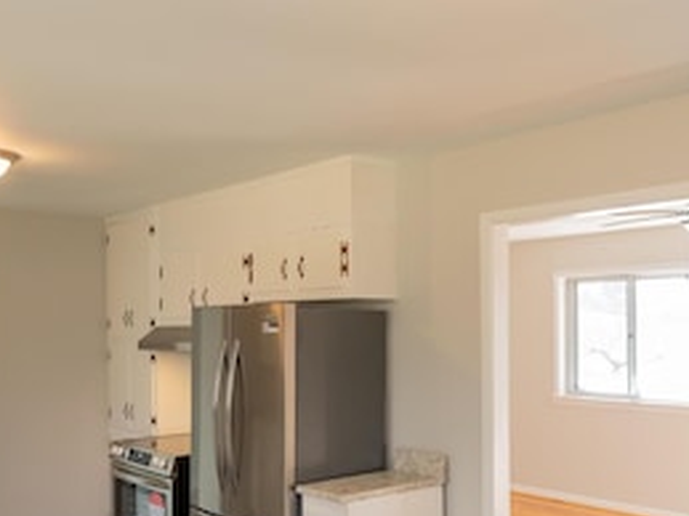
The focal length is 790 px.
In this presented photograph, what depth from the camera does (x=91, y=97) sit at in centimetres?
287

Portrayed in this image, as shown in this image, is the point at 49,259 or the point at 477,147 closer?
the point at 477,147

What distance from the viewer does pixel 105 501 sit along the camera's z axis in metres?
5.70

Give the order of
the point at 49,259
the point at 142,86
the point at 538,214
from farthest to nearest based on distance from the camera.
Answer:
the point at 49,259
the point at 538,214
the point at 142,86

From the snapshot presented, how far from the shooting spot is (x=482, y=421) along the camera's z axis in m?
3.64

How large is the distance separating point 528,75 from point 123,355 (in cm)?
382

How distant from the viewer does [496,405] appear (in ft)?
11.9

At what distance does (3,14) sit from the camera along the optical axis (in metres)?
2.11

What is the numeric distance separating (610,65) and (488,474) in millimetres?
1869

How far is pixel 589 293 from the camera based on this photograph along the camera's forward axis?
7654mm

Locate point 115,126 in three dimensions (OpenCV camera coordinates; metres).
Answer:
(-0.97, -0.55, 3.27)

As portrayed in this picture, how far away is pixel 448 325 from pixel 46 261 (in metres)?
3.18

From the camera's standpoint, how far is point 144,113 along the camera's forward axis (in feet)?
10.2

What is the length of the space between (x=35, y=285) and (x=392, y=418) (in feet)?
9.59

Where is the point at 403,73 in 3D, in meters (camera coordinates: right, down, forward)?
(0.18, -0.61, 2.72)

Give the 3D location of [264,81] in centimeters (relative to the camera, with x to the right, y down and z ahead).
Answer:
(-29, -60, 275)

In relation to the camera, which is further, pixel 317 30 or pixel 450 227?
pixel 450 227

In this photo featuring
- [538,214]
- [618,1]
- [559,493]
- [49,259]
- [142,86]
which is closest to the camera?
[618,1]

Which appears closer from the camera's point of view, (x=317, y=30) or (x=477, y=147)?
(x=317, y=30)

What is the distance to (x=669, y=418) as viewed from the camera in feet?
22.6

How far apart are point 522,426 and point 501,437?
4.34 metres

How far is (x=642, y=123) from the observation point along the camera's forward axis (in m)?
3.21

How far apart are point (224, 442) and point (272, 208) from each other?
4.25ft
